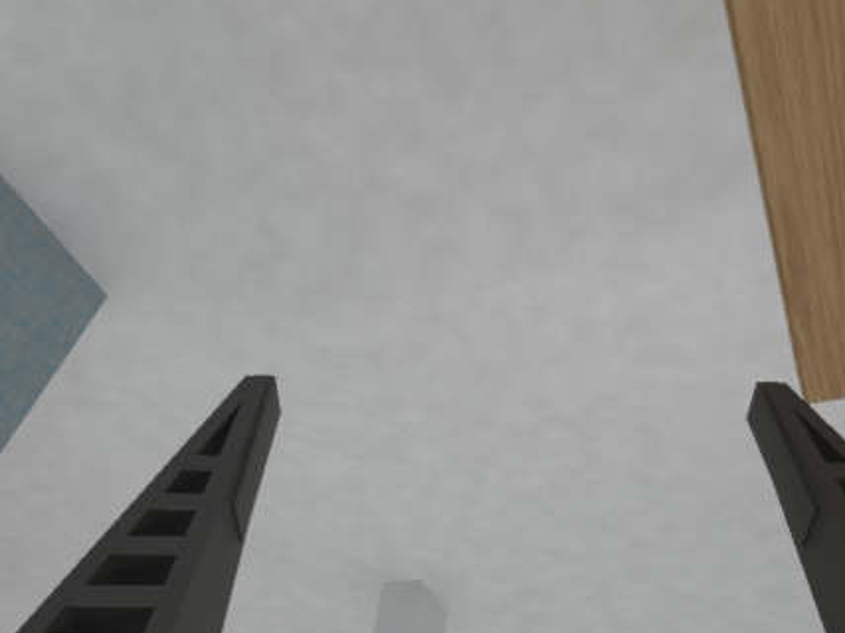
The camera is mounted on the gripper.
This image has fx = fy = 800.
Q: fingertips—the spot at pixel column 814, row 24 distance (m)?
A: roughly 0.233 metres
